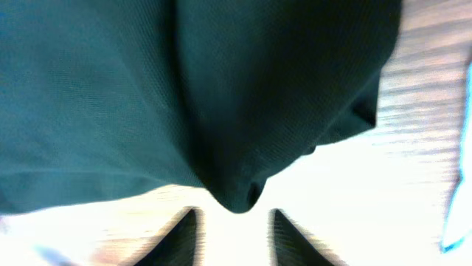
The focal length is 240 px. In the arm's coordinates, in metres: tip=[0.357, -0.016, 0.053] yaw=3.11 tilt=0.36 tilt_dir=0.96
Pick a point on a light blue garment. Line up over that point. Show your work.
Light blue garment: pixel (458, 226)
Where the gripper would land: (249, 149)
Gap right in the image ≈ 0.139 m
Gap up in the image ≈ -0.059 m
Image right, in the arm's axes = (cos(yaw), sin(yaw)) = (cos(3.11), sin(3.11)) = (-1.000, 0.032)
Image up, in the arm's axes = (-sin(yaw), cos(yaw)) = (-0.032, -1.000)
Move = gap right × image right + gap up × image up = 0.139 × (-1.000, 0.032) + (-0.059) × (-0.032, -1.000) = (-0.137, 0.063) m
Goal = tip + move = (0.357, -0.016) + (-0.137, 0.063) = (0.220, 0.047) m
Length of the move = √((-0.137)² + 0.063²) = 0.151 m
Lined up to begin with (within 0.02 m)? 0.151 ≥ 0.02, so no
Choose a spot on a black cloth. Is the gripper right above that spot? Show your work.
Black cloth: pixel (164, 91)
Where the gripper would land: (249, 149)
Gap right in the image ≈ -0.046 m
Gap up in the image ≈ 0.024 m
Image right, in the arm's axes = (cos(yaw), sin(yaw)) = (cos(3.11), sin(3.11)) = (-1.000, 0.032)
Image up, in the arm's axes = (-sin(yaw), cos(yaw)) = (-0.032, -1.000)
Move = gap right × image right + gap up × image up = -0.046 × (-1.000, 0.032) + 0.024 × (-0.032, -1.000) = (0.045, -0.025) m
Goal = tip + move = (0.357, -0.016) + (0.045, -0.025) = (0.402, -0.041) m
Length of the move = √(0.045² + (-0.025)²) = 0.051 m
Lined up (within 0.02 m)? 0.051 ≥ 0.02, so no
